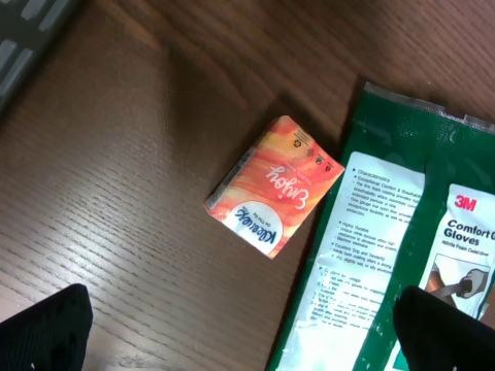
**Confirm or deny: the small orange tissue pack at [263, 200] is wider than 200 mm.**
Nope

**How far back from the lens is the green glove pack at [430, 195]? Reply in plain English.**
About 218 mm from the camera.

